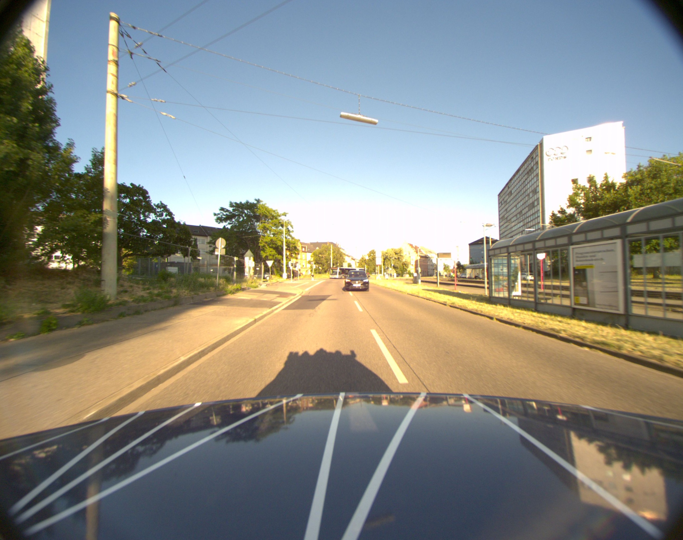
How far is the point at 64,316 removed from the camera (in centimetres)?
613

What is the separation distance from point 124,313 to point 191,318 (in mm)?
1714

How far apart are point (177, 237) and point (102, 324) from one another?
30.2 m

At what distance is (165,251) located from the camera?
31.9 m

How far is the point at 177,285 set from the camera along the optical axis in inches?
452

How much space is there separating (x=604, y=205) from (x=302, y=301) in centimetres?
4477

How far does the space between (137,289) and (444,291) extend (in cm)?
1781

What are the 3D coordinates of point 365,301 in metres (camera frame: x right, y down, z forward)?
(1.18, 1.52, 12.82)

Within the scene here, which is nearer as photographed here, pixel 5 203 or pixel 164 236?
pixel 5 203

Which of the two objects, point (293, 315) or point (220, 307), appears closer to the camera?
point (293, 315)

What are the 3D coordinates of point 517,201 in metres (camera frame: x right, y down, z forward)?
(52.08, -21.09, 71.45)

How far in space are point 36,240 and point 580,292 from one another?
14993mm

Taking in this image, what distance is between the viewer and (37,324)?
206 inches

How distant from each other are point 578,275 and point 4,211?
15.7m

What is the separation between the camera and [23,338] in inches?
193

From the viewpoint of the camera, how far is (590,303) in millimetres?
6699

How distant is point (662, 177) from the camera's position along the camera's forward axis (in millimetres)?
28493

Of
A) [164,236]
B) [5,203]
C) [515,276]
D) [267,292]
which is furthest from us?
[164,236]

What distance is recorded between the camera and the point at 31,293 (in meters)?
6.77

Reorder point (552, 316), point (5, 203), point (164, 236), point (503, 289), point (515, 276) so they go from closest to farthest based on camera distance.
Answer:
point (5, 203)
point (552, 316)
point (515, 276)
point (503, 289)
point (164, 236)

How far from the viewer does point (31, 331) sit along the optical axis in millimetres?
5009

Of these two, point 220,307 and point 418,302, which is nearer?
point 220,307

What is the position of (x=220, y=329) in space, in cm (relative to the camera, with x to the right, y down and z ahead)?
(-335, 155, 654)
